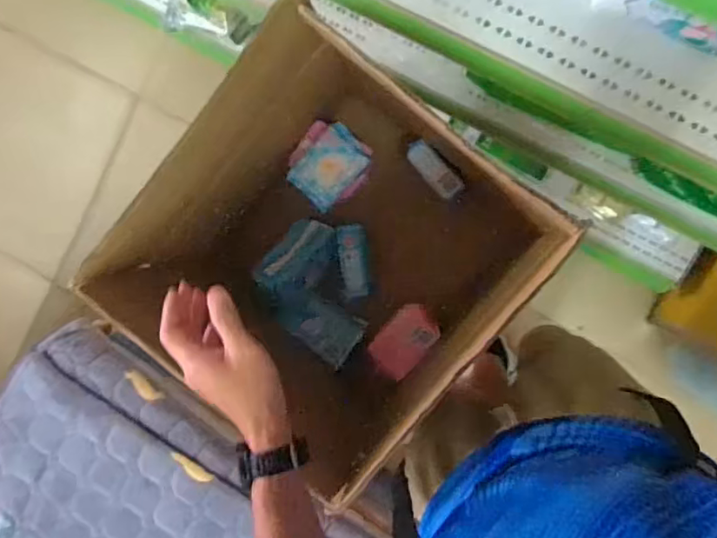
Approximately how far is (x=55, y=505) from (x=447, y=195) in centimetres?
93.3

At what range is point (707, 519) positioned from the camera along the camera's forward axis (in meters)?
0.31

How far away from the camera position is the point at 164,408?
3.556 ft

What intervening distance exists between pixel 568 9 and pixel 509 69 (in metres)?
0.08

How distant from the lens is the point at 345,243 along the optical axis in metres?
0.97

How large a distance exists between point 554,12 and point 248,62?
0.33 metres

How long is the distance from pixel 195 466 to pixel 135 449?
0.417ft

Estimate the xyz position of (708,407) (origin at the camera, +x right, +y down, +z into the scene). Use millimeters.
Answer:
(652, 257, 1076)

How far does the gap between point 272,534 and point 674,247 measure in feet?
3.60

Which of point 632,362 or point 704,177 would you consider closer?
point 704,177

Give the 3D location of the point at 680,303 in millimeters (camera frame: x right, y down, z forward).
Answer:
(716, 77, 1279)

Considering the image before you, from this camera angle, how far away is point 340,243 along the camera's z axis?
975mm

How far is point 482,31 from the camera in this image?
0.61 m

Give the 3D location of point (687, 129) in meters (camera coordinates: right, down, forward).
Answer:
(0.337, -0.144, 0.589)

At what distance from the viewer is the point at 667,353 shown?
1.27 m

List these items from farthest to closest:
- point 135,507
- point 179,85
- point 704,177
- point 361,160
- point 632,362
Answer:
point 179,85 > point 632,362 > point 135,507 > point 361,160 > point 704,177

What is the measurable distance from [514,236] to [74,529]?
3.200 ft

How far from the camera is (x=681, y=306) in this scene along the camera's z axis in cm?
126.4

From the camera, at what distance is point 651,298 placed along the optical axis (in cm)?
141.9

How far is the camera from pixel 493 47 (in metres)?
0.61

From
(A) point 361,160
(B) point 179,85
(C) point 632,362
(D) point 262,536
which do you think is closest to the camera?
(D) point 262,536

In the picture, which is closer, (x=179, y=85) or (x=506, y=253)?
(x=506, y=253)

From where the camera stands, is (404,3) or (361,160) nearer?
(404,3)
